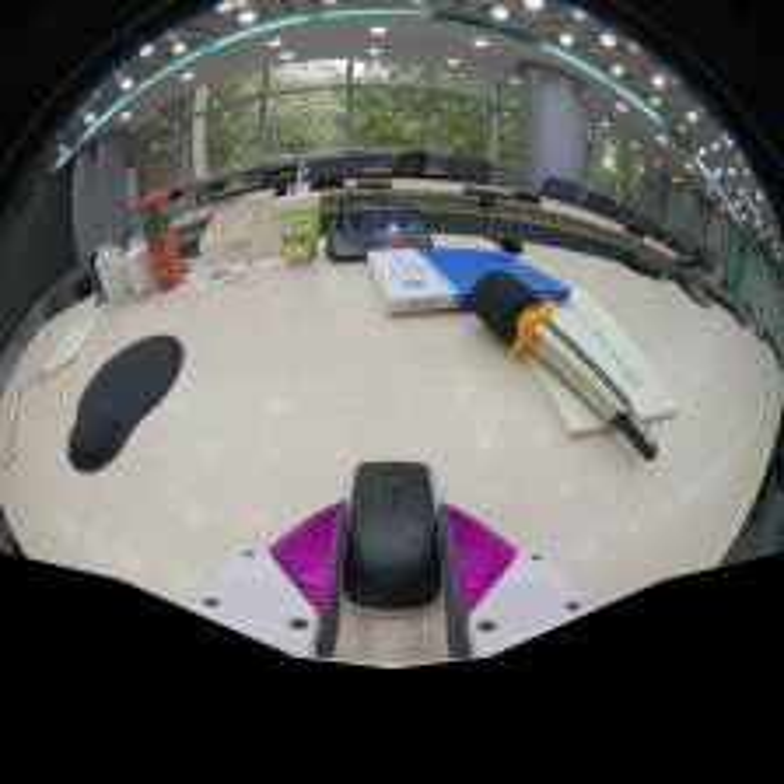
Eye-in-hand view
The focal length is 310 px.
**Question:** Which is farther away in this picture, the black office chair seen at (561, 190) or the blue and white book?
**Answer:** the black office chair

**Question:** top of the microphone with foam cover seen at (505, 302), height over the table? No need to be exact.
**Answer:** 7 cm

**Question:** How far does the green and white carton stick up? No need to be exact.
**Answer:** 13 cm

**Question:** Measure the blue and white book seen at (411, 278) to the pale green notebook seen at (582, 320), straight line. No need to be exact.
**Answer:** 26 cm

